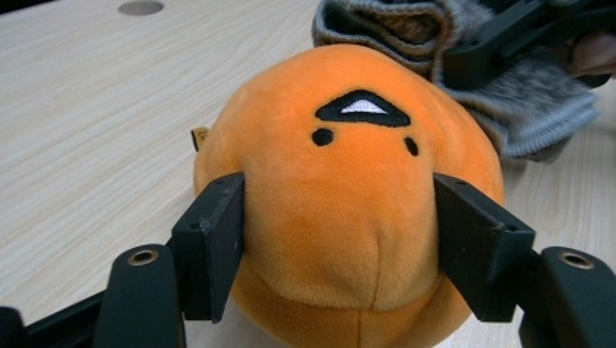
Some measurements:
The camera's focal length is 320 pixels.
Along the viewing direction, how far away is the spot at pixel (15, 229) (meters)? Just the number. 0.170
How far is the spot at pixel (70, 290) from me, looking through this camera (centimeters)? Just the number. 15.0
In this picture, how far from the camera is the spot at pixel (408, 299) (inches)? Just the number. 3.2
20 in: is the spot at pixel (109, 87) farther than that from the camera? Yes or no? no
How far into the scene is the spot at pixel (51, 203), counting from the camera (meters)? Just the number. 0.182
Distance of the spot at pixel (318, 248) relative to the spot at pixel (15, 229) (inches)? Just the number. 7.3
